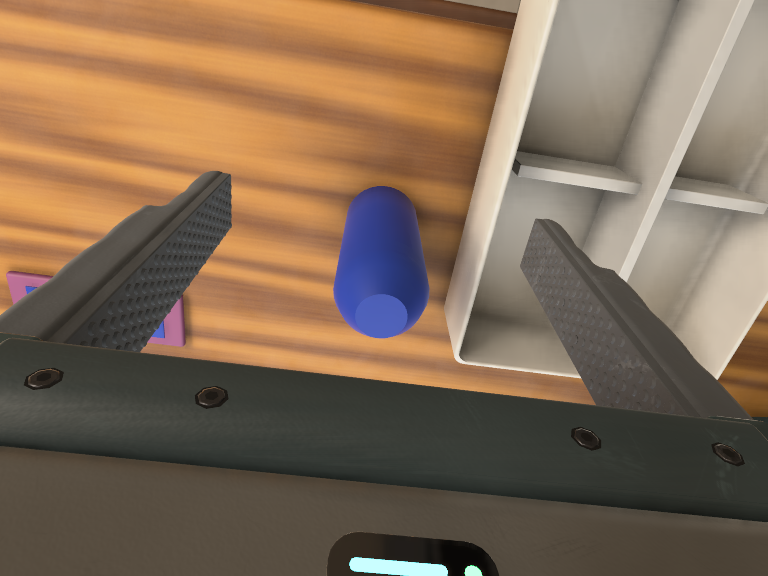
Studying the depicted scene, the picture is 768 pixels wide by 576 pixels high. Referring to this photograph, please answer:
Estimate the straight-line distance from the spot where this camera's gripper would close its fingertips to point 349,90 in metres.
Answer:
0.258

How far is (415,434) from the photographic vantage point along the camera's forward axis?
7.1 centimetres

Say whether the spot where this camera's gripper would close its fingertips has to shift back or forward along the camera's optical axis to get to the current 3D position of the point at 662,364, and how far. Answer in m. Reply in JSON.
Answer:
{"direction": "back", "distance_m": 0.089}

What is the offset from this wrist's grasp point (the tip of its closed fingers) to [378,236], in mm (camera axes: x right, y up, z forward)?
(-3, 9, 143)

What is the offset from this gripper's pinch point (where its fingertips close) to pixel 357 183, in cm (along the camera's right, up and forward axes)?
(-2.5, 7.2, 25.2)

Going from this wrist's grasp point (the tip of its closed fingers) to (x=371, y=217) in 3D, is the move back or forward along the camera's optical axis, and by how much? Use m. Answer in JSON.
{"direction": "forward", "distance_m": 0.180}

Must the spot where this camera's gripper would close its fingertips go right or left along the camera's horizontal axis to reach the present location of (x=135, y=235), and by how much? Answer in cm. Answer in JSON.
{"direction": "left", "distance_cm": 7.0}

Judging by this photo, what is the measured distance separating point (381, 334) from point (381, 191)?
0.558ft

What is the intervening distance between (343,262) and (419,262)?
5.4cm

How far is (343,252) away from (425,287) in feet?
0.230

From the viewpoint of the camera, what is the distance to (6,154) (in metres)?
0.444

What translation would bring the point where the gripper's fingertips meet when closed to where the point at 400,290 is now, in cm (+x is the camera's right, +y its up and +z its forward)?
(1.1, -3.0, 10.9)

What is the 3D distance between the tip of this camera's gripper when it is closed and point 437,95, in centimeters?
26.0

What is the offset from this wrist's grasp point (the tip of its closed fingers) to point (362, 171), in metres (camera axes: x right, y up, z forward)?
(-0.020, 0.082, 0.246)

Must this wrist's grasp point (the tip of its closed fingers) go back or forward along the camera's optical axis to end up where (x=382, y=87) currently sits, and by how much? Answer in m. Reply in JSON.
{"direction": "forward", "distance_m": 0.210}

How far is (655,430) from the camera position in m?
0.080

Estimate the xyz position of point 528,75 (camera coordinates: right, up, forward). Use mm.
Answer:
(102, 150, 337)

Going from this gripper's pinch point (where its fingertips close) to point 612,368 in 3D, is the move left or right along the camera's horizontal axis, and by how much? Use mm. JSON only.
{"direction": "right", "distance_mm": 64}

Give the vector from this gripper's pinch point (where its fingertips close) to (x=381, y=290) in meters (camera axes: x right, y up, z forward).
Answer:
(-0.001, -0.030, 0.105)

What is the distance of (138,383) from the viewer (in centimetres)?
7.2
